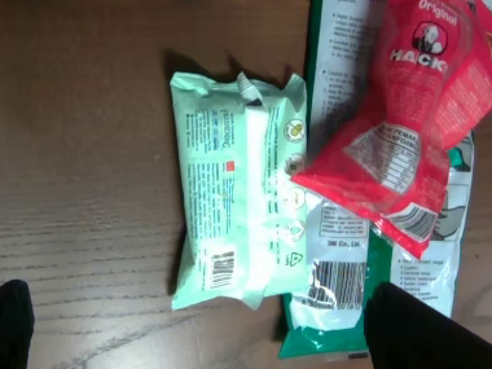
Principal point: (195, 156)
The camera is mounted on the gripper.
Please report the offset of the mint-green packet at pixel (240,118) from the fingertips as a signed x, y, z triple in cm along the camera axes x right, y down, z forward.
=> (2.4, -5.3, 12.6)
